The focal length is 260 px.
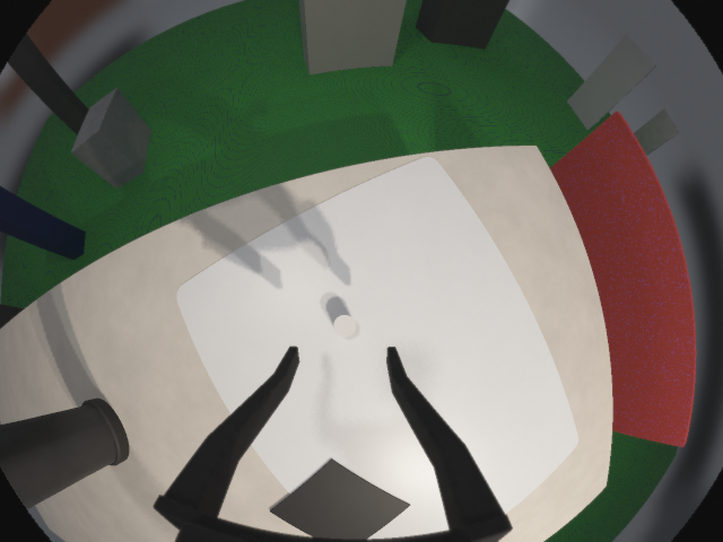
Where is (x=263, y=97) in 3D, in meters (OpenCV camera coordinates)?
(-0.677, -1.200, 1.400)

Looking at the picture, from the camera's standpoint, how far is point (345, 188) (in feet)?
0.817

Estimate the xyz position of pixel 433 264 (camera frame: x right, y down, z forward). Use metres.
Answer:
(0.069, -0.006, 0.238)

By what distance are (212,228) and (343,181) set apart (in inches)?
5.68

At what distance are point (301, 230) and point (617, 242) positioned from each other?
54.1 centimetres

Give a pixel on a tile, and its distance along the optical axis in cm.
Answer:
(339, 505), 17.9 cm

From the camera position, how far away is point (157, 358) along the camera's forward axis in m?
0.197

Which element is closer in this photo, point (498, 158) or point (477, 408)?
point (477, 408)

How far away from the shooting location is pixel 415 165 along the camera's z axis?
26.1 centimetres

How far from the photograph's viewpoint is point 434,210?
25.1cm

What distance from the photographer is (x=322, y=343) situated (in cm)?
21.5

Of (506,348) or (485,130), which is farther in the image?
(485,130)

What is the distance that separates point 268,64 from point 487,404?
7.767 feet

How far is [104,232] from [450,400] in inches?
83.02

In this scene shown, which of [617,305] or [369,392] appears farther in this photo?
[617,305]

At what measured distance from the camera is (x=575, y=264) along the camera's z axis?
0.257 m

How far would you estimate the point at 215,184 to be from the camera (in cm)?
123.8

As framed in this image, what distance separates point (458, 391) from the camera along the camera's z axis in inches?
8.45
